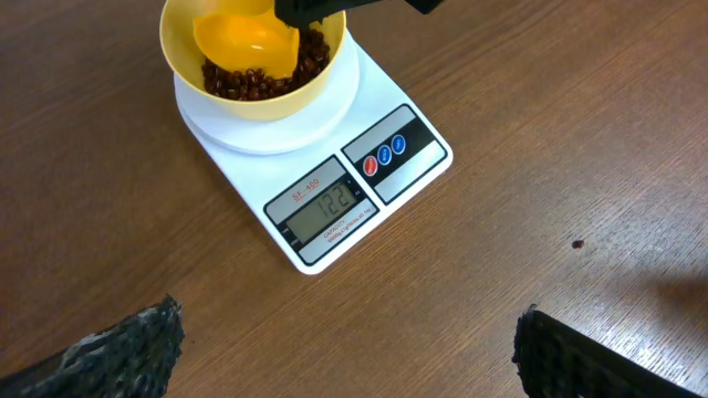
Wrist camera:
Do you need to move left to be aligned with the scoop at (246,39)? yes
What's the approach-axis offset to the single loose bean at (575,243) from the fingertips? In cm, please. about 17.3 centimetres
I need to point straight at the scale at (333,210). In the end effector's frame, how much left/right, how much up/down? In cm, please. 1.5 centimetres to the left / 5.3 centimetres down
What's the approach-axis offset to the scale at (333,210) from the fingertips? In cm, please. about 16.6 centimetres
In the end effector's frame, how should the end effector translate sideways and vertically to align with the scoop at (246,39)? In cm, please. 7.0 centimetres to the left / 6.4 centimetres up
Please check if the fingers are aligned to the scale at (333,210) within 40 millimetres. no
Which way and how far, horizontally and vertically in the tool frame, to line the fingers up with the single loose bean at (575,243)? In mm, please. 179 millimetres to the right / 87 millimetres down
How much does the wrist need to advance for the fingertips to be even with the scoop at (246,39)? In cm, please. about 18.3 centimetres
